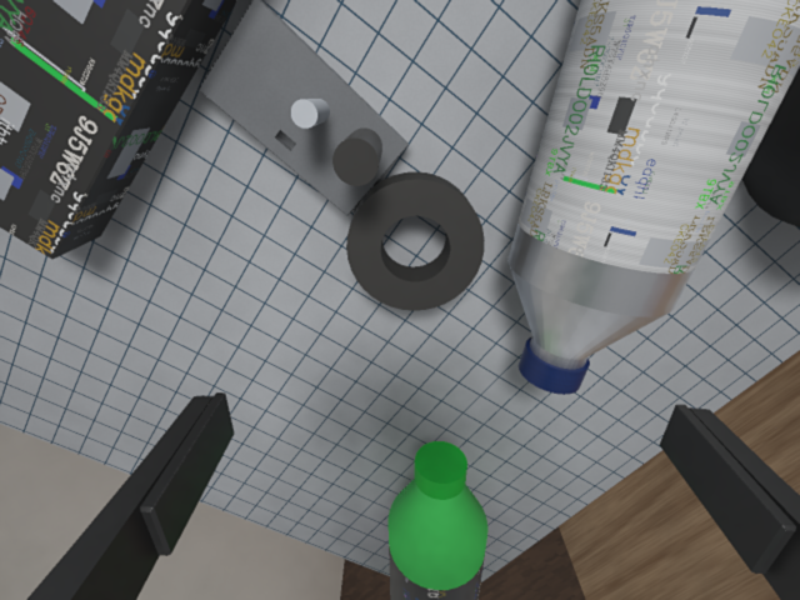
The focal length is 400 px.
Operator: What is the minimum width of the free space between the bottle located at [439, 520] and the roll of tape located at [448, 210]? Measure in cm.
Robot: about 9 cm
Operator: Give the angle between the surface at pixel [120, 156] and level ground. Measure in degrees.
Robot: about 90 degrees
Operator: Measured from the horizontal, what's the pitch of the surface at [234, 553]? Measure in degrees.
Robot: about 90 degrees
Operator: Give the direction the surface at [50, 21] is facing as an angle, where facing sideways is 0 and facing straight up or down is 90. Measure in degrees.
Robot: about 90 degrees
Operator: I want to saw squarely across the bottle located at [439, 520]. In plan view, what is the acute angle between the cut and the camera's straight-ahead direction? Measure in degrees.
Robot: about 90 degrees
